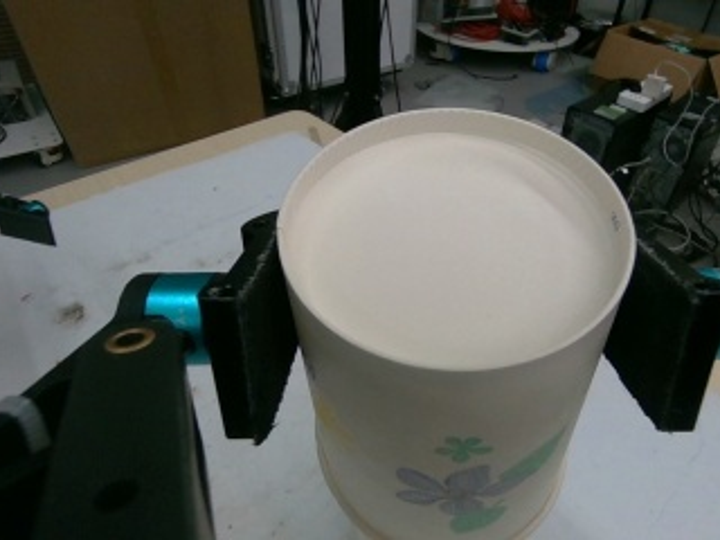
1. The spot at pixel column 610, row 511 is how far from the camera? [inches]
11.5 in.
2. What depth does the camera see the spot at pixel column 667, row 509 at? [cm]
29.0 cm.
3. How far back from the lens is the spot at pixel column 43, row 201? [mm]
591 mm.
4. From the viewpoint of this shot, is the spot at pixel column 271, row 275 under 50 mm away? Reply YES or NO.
NO.
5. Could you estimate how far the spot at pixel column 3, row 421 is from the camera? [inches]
2.6 in.
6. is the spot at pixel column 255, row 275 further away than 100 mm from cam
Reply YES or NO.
NO.
